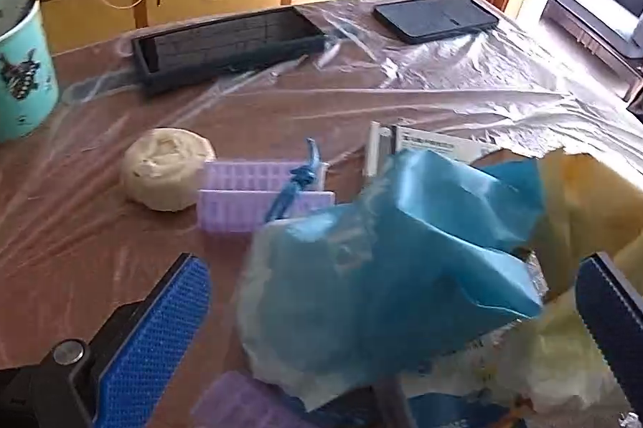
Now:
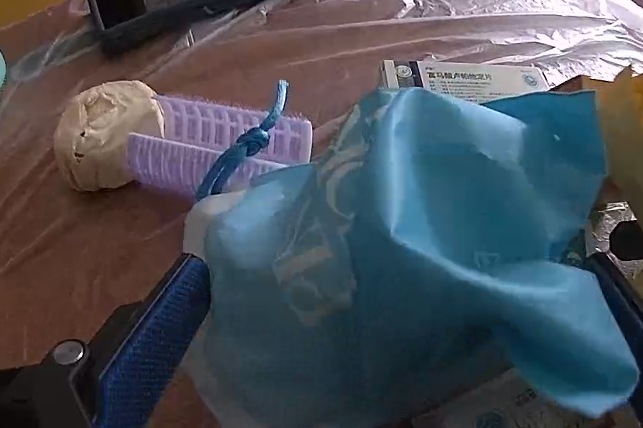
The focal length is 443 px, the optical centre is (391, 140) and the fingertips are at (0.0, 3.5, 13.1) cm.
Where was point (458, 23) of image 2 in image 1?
[430, 95]
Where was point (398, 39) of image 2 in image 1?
[380, 105]
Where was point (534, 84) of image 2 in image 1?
[482, 147]
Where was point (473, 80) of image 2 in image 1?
[438, 146]
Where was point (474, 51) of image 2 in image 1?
[440, 119]
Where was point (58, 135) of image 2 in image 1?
[125, 160]
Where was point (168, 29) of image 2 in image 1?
[199, 81]
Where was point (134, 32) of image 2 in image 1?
[173, 80]
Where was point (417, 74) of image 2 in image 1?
[394, 136]
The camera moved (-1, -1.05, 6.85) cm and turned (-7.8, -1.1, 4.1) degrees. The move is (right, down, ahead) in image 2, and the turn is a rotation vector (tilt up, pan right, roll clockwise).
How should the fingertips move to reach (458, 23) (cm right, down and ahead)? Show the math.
In image 1: (430, 95)
Lens distortion: too large to triangulate
Depth ≈ 28.3 cm
Right of the camera ≈ 4.5 cm
Down from the camera ≈ -7.8 cm
Offset = (right, down, depth) − fingertips = (4.5, -7.8, 28.3) − (0.0, 3.5, 13.1) = (4.5, -11.3, 15.2) cm
If I closed now, would that point be between the fingertips? no
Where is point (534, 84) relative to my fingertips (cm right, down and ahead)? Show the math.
In image 1: (482, 147)
Lens distortion: too large to triangulate
Depth ≈ 23.2 cm
Right of the camera ≈ 7.9 cm
Down from the camera ≈ -3.1 cm
Offset = (right, down, depth) − fingertips = (7.9, -3.1, 23.2) − (0.0, 3.5, 13.1) = (7.9, -6.6, 10.1) cm
If I closed now, would that point be between the fingertips? no
